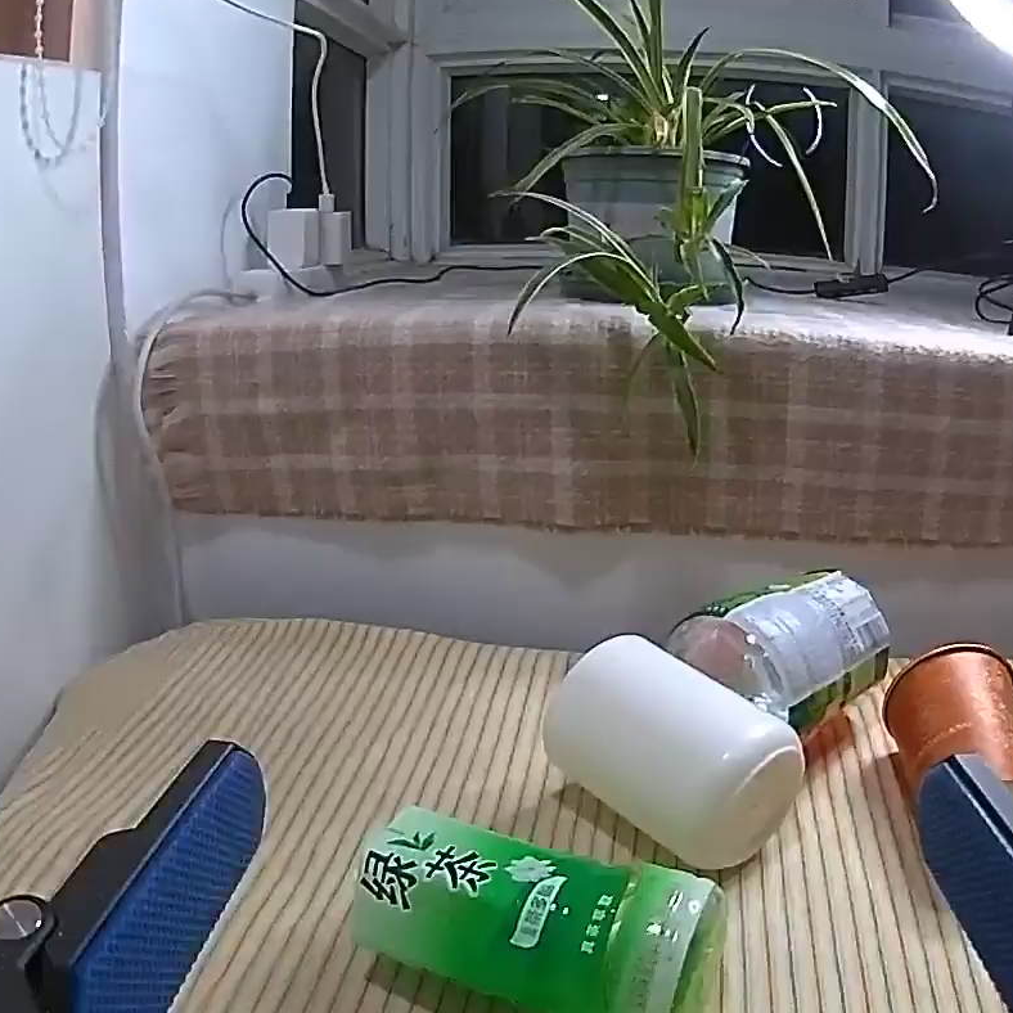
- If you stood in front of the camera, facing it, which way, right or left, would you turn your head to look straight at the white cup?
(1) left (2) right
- 1
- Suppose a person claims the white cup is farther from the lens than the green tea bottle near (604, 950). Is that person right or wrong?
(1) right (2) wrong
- 1
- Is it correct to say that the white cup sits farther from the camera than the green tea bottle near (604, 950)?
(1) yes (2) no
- 1
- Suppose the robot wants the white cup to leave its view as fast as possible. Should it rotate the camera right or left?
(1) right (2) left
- 2
